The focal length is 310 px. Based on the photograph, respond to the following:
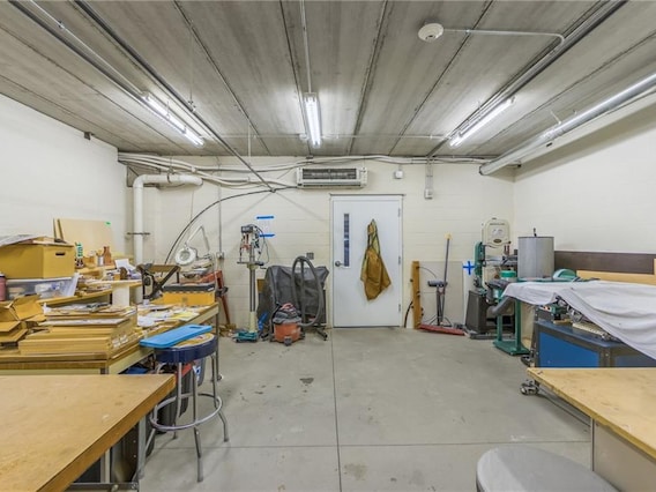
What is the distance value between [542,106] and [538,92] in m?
0.39

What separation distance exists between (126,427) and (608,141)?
4.88 meters

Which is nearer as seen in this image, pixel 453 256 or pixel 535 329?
pixel 535 329

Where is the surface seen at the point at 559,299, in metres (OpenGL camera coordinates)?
(2.09, -0.48, -2.72)

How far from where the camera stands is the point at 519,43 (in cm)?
231

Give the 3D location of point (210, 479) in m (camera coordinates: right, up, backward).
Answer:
(-0.70, -1.41, -1.86)

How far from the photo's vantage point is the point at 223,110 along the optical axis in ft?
11.3

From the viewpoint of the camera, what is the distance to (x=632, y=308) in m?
2.06

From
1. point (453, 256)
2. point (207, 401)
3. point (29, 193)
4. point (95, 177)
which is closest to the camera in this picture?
point (207, 401)

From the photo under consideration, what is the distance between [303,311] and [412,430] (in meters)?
2.65

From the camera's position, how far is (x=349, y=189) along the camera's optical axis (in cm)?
519

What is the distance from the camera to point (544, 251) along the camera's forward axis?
3883 millimetres

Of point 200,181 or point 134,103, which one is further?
point 200,181

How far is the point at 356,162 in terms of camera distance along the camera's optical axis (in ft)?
17.0

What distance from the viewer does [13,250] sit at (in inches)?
94.2

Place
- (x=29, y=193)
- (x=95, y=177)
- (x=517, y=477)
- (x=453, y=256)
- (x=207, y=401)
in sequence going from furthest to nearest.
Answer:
(x=453, y=256)
(x=95, y=177)
(x=29, y=193)
(x=207, y=401)
(x=517, y=477)

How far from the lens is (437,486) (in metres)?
1.77

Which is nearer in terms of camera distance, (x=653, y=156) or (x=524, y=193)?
(x=653, y=156)

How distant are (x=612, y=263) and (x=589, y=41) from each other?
2390 mm

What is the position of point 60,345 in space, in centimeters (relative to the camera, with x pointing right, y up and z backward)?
(-139, -52, -162)

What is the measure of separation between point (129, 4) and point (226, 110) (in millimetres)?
1485

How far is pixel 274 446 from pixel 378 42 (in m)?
3.03

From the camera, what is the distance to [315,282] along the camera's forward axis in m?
4.71
